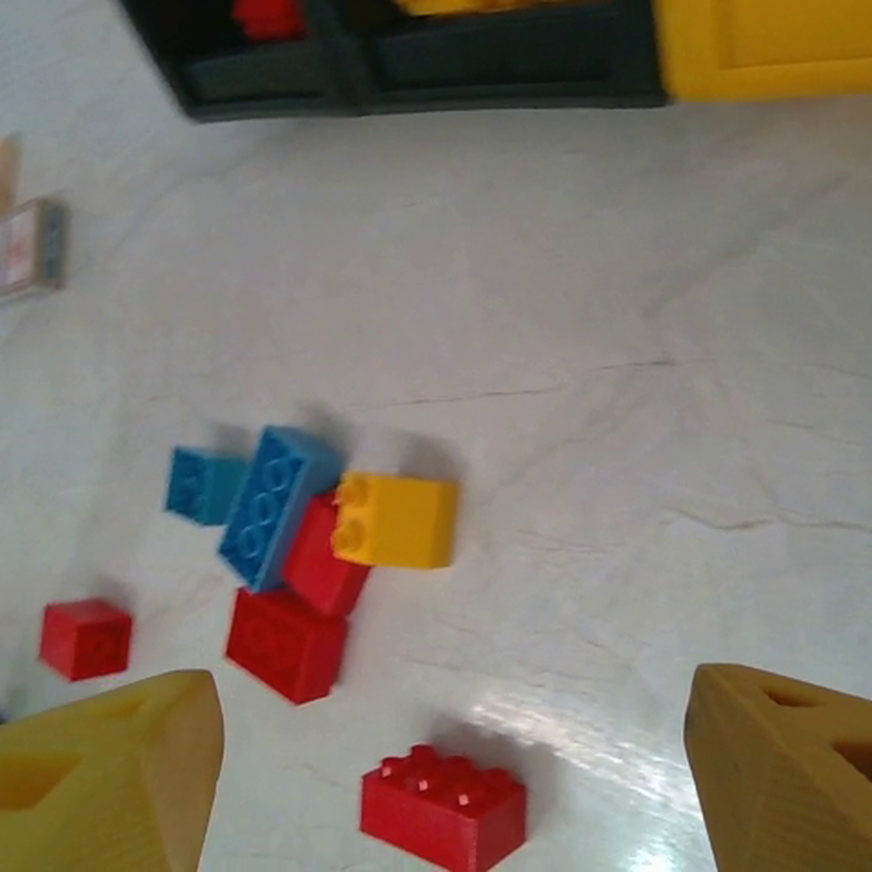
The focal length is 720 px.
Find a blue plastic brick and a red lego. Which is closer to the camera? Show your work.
Blue plastic brick: at (293, 467), depth ≈ 29.2 cm
Red lego: at (451, 812), depth ≈ 22.0 cm
Comparison: 22.0 < 29.2
Closer: red lego
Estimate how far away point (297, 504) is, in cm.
28.7
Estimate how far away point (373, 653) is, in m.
0.285
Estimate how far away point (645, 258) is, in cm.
22.7
